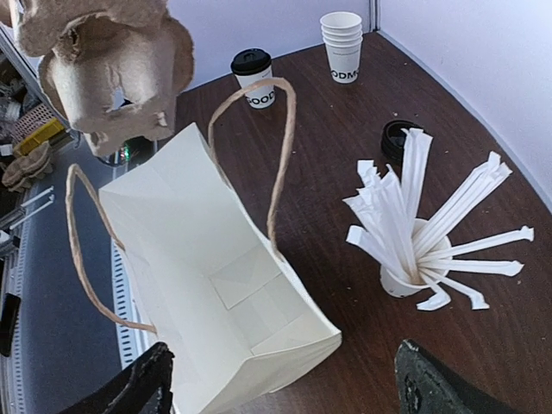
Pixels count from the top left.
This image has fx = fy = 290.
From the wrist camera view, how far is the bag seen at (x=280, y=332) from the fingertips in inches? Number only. 13.1
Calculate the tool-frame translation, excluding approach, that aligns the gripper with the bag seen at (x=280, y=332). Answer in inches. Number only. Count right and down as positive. (-0.1, 9.6)
